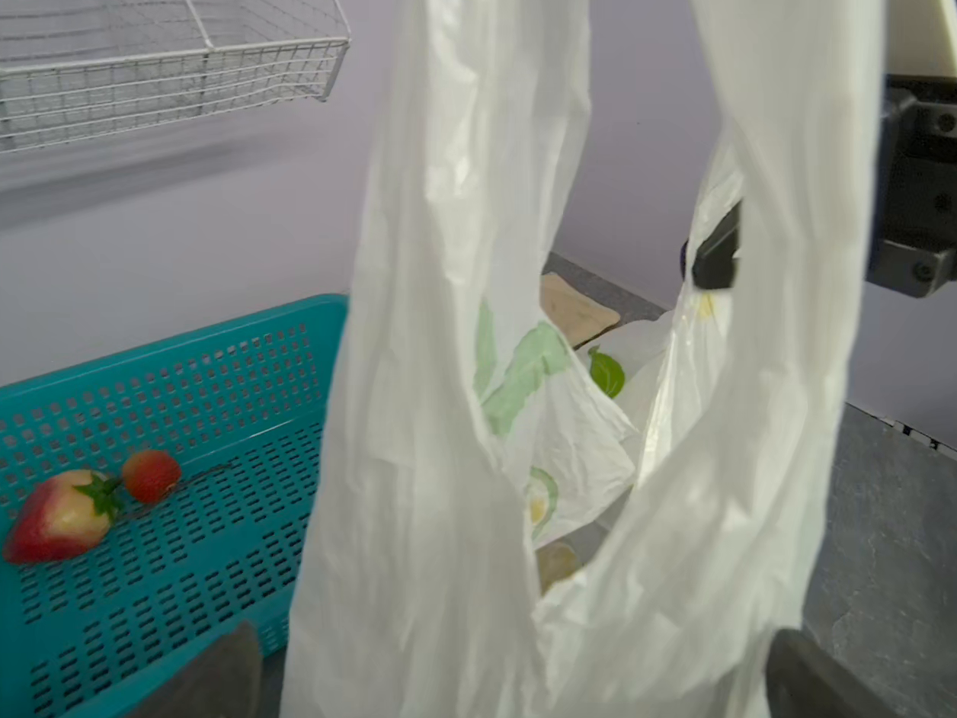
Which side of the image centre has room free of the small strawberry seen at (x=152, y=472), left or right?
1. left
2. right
2. right
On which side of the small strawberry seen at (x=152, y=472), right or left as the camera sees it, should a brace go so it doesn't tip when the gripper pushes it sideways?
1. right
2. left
2. left
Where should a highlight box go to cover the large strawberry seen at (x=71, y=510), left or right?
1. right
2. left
2. left
